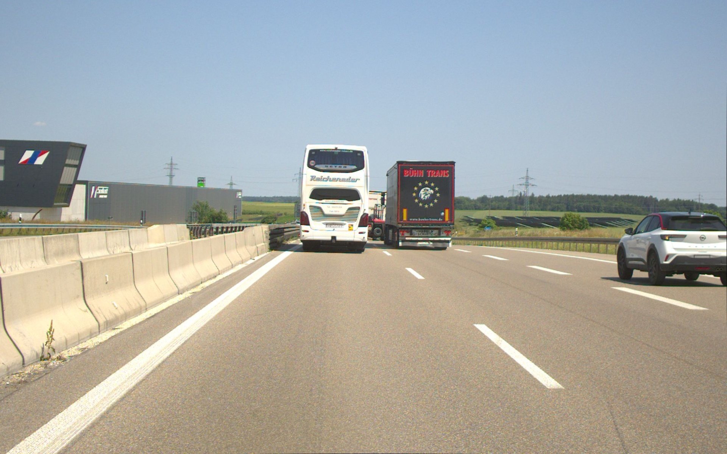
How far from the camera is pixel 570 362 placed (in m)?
13.0

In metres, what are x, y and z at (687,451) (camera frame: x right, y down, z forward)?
(2.10, 1.47, 8.36)

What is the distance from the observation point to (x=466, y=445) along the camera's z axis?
8493 millimetres

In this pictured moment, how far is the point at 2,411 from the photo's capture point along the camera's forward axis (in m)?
9.49

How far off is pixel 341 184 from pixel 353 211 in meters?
1.07

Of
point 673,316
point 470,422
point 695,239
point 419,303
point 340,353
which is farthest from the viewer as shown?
point 695,239

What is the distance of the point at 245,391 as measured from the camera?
10.7 meters

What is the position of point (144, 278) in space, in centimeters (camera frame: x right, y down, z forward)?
(-316, 82, 1896)

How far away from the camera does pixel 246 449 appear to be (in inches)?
325

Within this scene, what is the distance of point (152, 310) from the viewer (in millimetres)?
18492

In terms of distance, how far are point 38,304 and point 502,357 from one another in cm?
472

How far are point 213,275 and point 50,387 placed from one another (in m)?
15.6

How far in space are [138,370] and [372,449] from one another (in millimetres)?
4229

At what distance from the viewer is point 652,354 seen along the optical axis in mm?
13847

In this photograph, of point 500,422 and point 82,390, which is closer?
point 500,422

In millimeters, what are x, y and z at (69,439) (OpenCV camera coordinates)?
(-1899, 1405, 8455)

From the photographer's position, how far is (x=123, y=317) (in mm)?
16372

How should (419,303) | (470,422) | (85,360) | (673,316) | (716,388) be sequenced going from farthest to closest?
1. (419,303)
2. (673,316)
3. (85,360)
4. (716,388)
5. (470,422)

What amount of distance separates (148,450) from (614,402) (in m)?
4.06

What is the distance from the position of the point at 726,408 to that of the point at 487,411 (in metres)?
1.93

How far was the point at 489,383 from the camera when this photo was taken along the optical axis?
11.4 meters

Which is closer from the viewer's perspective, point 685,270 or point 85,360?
point 85,360

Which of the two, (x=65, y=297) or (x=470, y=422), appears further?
(x=65, y=297)
